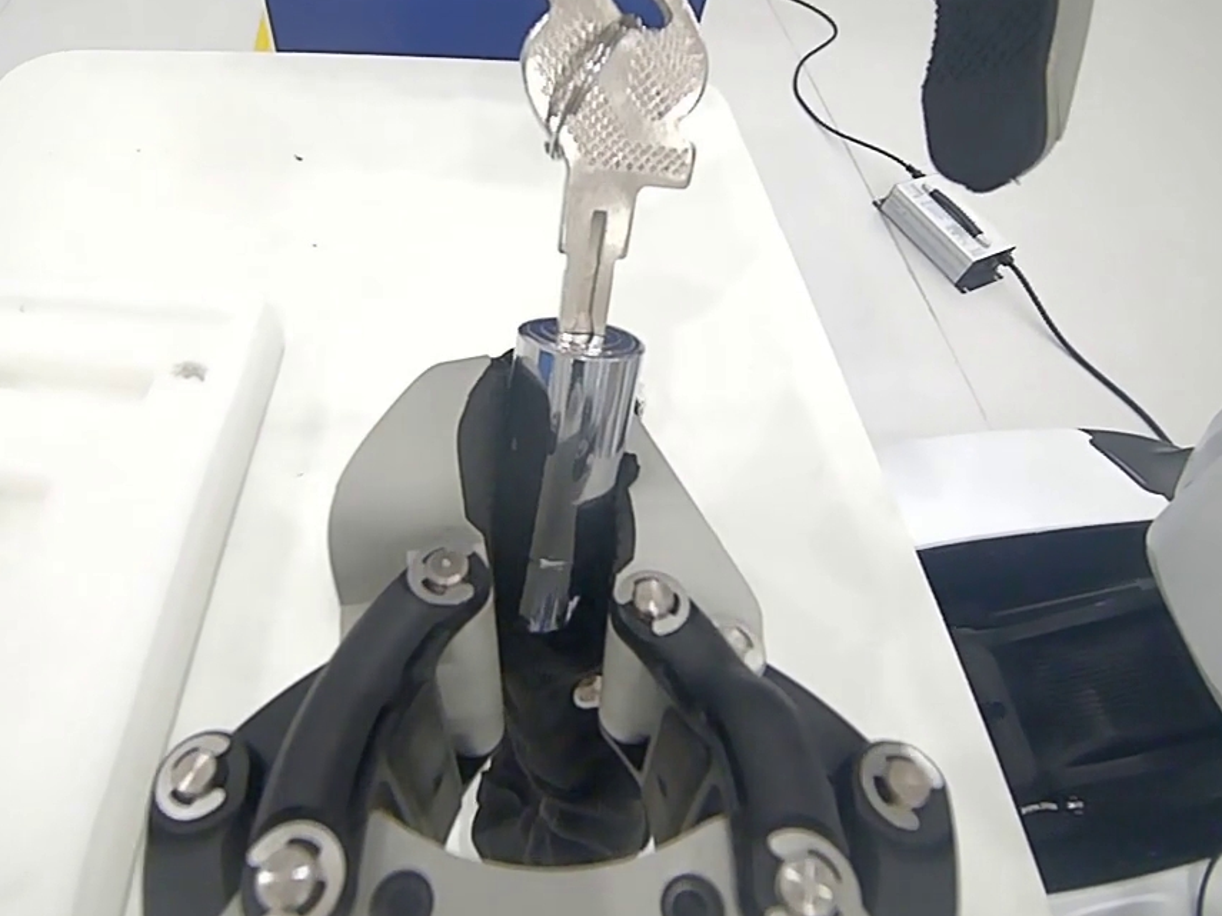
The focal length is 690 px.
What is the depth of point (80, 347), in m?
0.37
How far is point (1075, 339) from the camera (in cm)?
139.2
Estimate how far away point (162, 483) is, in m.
0.32
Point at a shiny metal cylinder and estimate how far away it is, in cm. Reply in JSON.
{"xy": [586, 379], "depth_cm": 9.6}
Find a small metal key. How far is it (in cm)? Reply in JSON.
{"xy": [612, 85], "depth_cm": 9.5}
